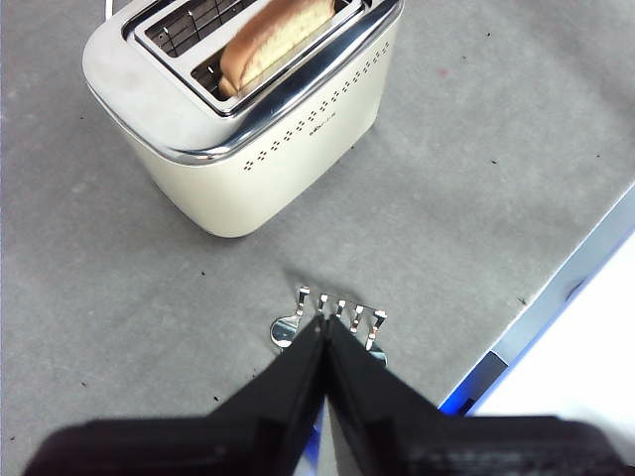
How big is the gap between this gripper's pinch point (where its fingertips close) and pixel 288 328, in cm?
32.5

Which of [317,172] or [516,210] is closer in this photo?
[317,172]

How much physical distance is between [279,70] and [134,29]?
11.5 centimetres

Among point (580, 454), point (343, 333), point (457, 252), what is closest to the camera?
point (580, 454)

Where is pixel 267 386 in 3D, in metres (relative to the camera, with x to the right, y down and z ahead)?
(-0.011, 0.029, 0.089)

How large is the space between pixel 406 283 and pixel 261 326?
15.6 centimetres

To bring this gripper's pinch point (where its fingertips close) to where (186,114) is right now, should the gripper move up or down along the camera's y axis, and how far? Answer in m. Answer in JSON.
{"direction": "up", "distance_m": 0.113}

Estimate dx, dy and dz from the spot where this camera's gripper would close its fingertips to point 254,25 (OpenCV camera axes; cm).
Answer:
(-4.8, -17.1, 17.3)

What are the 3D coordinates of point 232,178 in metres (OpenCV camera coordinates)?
(-0.070, -0.045, 0.342)

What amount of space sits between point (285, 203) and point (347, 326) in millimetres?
141

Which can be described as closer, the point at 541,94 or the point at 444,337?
the point at 444,337

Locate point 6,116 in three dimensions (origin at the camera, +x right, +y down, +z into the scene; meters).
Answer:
(-0.366, -0.140, 0.518)

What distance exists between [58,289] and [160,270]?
0.10m

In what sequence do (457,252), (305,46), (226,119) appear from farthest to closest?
(457,252) > (305,46) > (226,119)

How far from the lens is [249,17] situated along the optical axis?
0.34m

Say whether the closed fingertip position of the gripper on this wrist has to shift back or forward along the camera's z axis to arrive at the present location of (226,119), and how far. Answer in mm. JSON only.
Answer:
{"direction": "forward", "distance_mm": 180}

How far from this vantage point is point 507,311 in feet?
1.52

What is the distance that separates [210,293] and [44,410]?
0.18 meters

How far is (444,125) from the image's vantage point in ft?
1.76

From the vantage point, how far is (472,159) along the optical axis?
0.52 meters

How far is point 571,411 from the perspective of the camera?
1.429 ft

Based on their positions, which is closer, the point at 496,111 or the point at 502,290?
the point at 502,290

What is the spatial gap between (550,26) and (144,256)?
57.7 cm

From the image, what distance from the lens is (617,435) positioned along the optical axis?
1.409 ft

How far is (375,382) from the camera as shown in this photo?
0.09 m

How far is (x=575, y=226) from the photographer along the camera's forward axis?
1.641 feet

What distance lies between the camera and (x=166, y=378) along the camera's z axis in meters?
0.43
